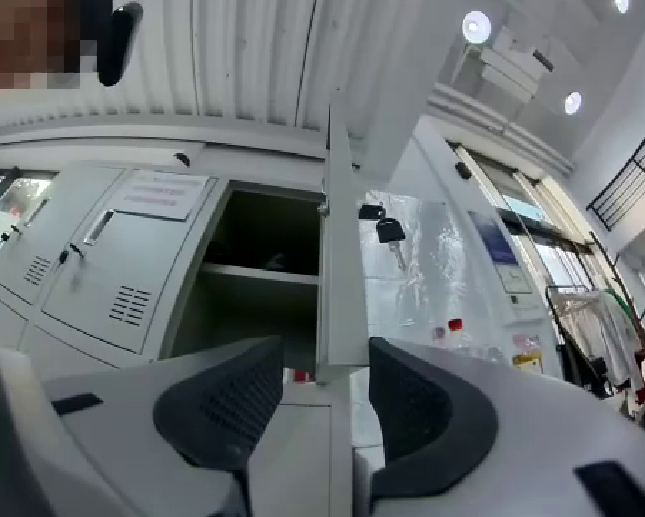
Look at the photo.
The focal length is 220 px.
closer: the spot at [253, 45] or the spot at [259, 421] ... The spot at [259, 421]
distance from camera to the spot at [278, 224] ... 594 millimeters
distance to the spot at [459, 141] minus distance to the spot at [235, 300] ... 2474 millimeters
